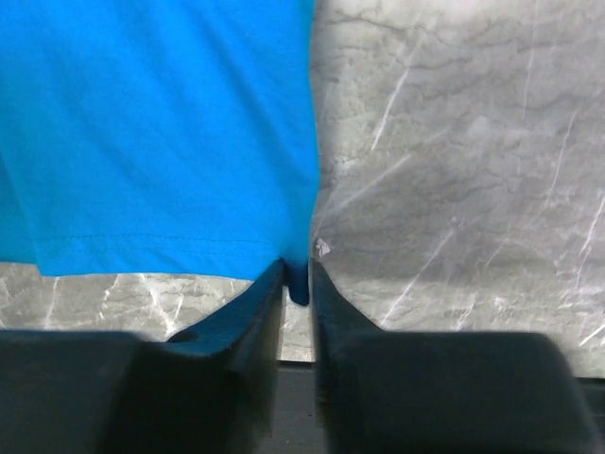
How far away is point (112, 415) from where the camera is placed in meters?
0.031

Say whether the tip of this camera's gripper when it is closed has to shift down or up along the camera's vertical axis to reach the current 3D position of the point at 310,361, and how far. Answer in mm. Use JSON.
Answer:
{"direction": "down", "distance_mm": 56}

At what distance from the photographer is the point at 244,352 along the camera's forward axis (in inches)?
2.65

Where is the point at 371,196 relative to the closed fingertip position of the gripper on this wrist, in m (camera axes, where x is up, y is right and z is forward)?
(0.030, 0.030, 0.004)

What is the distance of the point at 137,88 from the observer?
5.29 inches

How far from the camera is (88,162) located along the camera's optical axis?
14.7 cm

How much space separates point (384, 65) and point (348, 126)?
0.080 feet

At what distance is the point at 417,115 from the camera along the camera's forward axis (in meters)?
0.137

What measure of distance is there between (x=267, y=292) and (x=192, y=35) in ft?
0.291

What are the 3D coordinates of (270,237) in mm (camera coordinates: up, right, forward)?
(-5, -16, 155)

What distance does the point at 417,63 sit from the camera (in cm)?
12.9

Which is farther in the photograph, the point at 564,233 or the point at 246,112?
the point at 564,233

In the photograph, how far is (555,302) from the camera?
17.6 centimetres

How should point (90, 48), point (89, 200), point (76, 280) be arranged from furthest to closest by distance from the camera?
point (76, 280), point (89, 200), point (90, 48)

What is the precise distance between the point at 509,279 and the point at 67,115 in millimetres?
198

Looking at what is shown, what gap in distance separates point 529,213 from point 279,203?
0.105 meters

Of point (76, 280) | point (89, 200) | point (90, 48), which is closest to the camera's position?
point (90, 48)

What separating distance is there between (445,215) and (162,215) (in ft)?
0.392

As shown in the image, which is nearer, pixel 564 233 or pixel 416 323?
pixel 564 233

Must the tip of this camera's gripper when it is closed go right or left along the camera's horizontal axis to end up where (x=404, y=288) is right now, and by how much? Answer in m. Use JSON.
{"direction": "right", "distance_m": 0.050}

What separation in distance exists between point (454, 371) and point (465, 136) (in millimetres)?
127

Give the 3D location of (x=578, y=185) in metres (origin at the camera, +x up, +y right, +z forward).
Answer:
(0.016, 0.108, 0.148)

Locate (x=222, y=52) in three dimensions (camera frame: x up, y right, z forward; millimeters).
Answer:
(58, -29, 124)

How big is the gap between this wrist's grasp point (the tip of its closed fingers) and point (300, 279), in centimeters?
0.8

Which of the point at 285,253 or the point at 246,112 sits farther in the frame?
the point at 285,253

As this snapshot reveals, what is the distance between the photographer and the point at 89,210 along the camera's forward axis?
0.156 metres

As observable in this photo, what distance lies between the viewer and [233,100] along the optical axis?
132 millimetres
